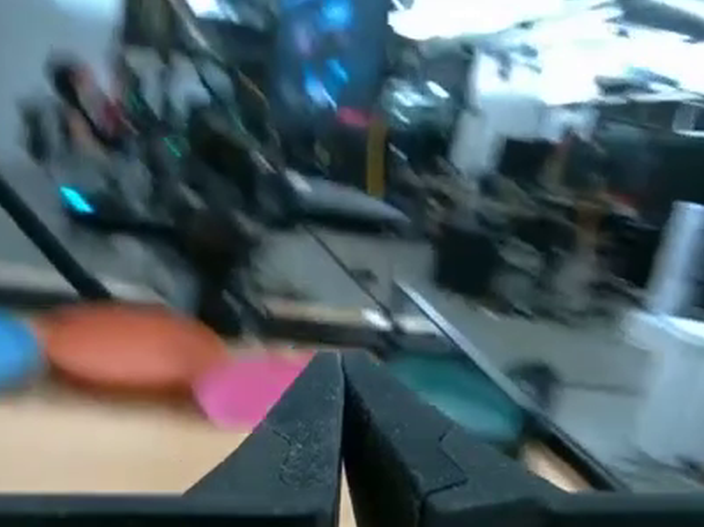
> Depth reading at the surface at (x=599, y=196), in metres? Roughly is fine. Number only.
4.1
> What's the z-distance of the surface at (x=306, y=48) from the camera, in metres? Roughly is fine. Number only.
1.3
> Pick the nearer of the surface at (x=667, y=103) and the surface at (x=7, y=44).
surface at (x=7, y=44)
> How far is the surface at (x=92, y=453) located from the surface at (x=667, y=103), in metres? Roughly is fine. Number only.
4.4
